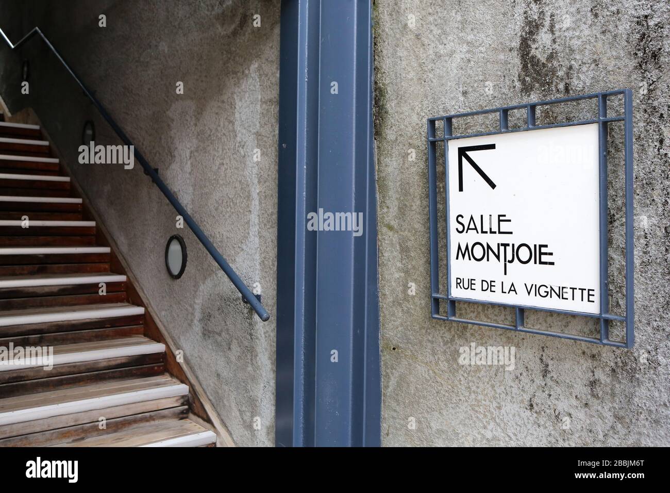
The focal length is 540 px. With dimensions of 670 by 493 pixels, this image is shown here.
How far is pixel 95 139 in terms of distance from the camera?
418cm

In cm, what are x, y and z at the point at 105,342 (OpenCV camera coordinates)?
(-135, 56, 320)

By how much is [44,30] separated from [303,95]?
4.41m

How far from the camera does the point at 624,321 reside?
1497 millimetres

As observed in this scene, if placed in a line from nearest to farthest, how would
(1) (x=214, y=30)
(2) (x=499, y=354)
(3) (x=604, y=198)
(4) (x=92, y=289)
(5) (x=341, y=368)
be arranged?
1. (3) (x=604, y=198)
2. (2) (x=499, y=354)
3. (5) (x=341, y=368)
4. (1) (x=214, y=30)
5. (4) (x=92, y=289)

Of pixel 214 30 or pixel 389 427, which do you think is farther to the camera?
pixel 214 30

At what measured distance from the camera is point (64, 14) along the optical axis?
4.84 m

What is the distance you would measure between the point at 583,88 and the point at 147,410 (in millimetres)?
2485

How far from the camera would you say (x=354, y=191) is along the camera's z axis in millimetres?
2158

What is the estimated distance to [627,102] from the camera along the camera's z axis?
146cm

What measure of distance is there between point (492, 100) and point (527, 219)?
44cm

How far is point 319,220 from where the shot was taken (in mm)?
2211

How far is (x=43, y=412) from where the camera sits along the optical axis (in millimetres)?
2527

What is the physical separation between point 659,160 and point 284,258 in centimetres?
138

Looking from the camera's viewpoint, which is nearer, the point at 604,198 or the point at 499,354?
the point at 604,198

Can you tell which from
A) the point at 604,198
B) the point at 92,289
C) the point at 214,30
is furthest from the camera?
the point at 92,289

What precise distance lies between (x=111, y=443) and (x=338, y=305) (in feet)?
4.38

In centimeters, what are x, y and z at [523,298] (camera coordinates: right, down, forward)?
(59, 16, 169)

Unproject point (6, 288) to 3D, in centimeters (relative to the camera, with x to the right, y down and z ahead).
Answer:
(-193, 25, 319)

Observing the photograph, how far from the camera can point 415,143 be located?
2.05 meters

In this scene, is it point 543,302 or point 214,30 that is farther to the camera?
point 214,30

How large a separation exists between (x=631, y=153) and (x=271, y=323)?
1528 millimetres

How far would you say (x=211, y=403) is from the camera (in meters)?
2.83
